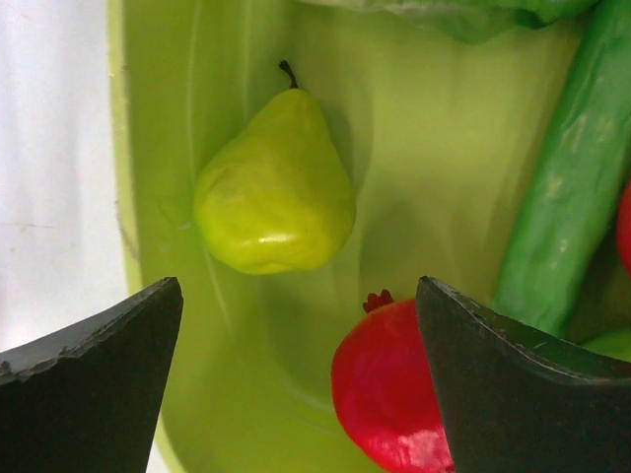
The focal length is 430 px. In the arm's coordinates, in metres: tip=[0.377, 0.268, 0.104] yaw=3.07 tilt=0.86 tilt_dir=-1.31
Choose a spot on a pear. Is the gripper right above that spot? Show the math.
Pear: pixel (274, 192)
Spot straight below the gripper: (354, 258)
Offset right in the image ≈ -0.018 m
Offset up in the image ≈ 0.033 m
Image right, in the arm's axes = (cos(yaw), sin(yaw)) = (cos(3.07), sin(3.07)) = (-0.997, 0.072)
Image up, in the arm's axes = (-sin(yaw), cos(yaw)) = (-0.072, -0.997)
Move = offset right × image right + offset up × image up = -0.018 × (-0.997, 0.072) + 0.033 × (-0.072, -0.997) = (0.016, -0.034) m
New position = tip + move = (0.377, 0.268) + (0.016, -0.034) = (0.393, 0.234) m
Length of the move = √(0.016² + (-0.034)²) = 0.038 m
Lined up (within 0.02 m)? 0.038 ≥ 0.02, so no
